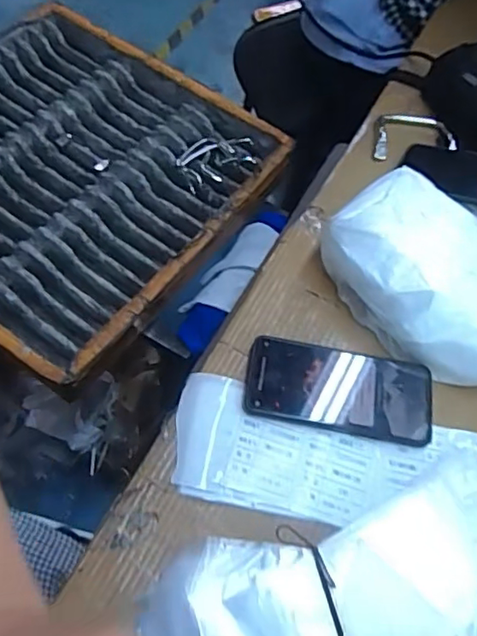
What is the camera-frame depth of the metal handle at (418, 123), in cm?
68.4
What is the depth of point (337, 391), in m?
0.51
